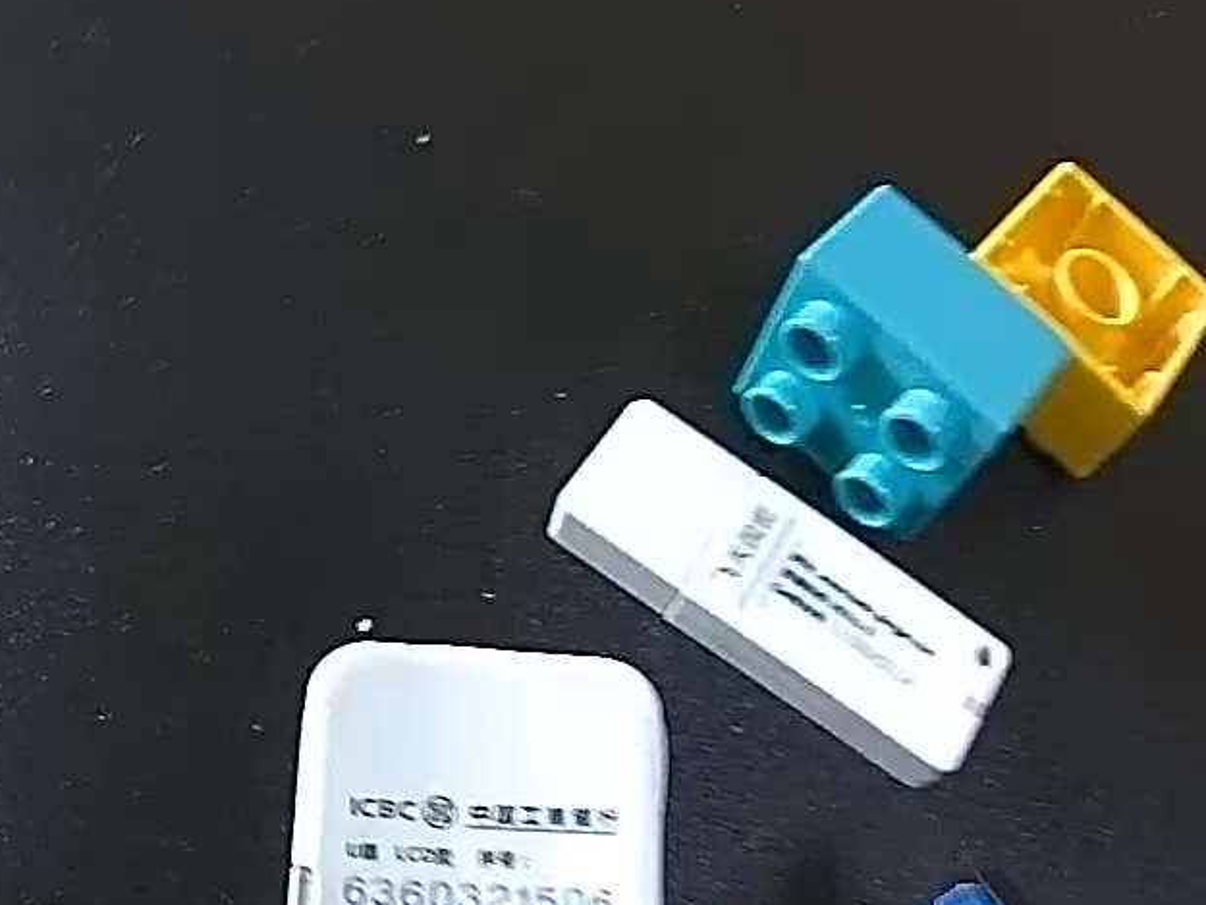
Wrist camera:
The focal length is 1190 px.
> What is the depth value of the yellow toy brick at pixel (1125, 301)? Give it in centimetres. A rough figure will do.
14 cm
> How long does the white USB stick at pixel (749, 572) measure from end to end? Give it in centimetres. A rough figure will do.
6 cm
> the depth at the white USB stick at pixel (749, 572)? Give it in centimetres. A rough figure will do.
14 cm
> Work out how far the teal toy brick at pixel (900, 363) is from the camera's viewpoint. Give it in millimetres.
128 mm
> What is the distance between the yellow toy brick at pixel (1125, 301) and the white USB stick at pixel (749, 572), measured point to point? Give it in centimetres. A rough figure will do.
7 cm
